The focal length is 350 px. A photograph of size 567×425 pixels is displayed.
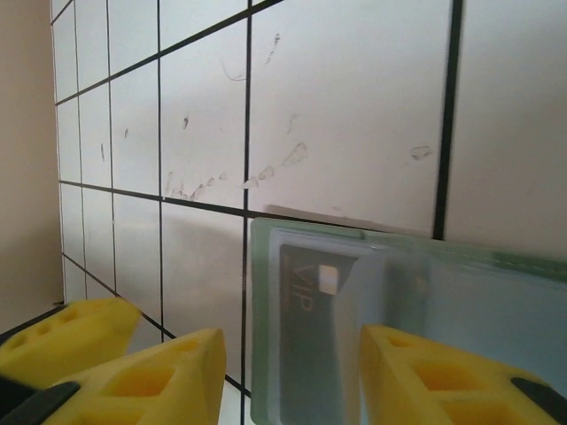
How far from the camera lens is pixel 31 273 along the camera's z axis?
505 mm

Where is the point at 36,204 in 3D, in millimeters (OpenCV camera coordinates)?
(-353, -16, 496)

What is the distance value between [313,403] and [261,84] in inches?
5.74

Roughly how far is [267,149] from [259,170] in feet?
0.040

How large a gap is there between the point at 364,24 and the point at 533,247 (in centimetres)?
9.3

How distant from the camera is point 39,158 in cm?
49.0

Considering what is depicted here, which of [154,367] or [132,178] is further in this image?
[132,178]

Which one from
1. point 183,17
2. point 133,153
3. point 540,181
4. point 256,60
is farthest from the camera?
point 133,153

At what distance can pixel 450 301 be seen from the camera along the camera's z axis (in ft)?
0.347

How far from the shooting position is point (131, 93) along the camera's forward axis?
0.918 ft

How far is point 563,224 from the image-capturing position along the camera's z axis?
0.090 metres

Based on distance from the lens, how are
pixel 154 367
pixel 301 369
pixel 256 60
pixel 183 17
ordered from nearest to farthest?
1. pixel 154 367
2. pixel 301 369
3. pixel 256 60
4. pixel 183 17

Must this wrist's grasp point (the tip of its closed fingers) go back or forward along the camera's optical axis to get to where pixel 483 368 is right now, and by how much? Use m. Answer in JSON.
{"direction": "back", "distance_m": 0.028}

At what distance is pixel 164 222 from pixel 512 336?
219 mm

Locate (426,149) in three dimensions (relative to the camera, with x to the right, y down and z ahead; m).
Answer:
(0.047, -0.022, 0.114)

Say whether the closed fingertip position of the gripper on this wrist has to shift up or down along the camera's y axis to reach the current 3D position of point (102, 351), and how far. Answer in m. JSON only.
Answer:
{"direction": "down", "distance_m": 0.033}

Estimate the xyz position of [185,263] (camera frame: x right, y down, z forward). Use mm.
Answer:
(-65, 32, 234)

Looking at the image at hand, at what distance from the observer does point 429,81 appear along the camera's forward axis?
0.366ft

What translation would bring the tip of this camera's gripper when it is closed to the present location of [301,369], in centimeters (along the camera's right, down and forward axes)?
(0.6, 3.1, 5.7)

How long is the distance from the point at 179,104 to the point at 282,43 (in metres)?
0.096

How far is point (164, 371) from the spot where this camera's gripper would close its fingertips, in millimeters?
35

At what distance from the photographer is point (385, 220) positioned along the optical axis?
0.413 feet

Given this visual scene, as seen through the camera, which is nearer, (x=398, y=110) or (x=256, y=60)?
(x=398, y=110)

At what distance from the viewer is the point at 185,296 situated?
237 millimetres

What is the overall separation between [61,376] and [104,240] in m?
0.208

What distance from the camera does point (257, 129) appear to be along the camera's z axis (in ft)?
0.567

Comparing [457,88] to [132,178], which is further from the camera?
[132,178]
